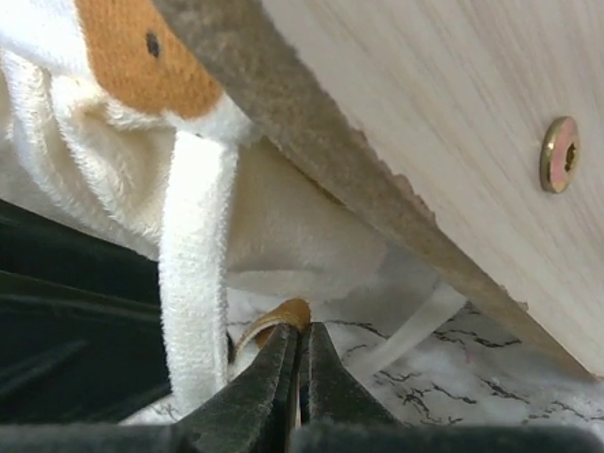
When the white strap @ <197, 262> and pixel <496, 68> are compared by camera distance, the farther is the white strap @ <197, 262>.
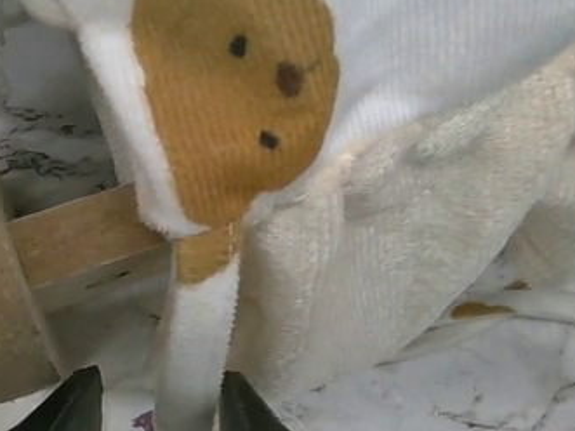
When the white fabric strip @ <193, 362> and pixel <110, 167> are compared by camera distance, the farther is pixel <110, 167>.
